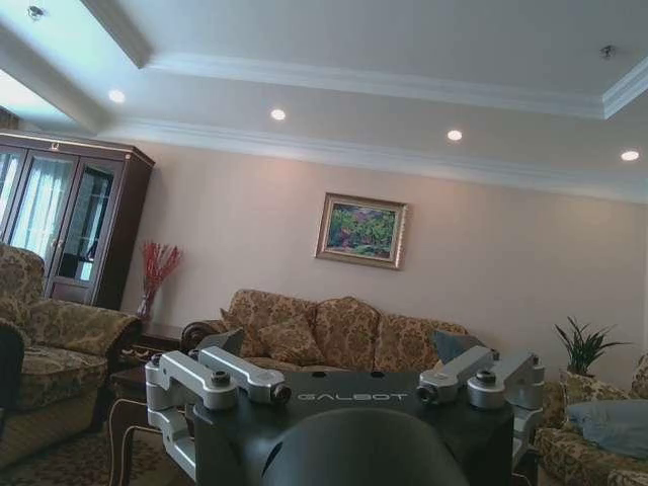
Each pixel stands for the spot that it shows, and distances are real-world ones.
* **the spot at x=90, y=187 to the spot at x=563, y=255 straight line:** 4.4 meters
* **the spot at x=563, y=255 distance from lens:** 3.6 meters
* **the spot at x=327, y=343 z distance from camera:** 3.3 meters
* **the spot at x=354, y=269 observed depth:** 3.7 meters
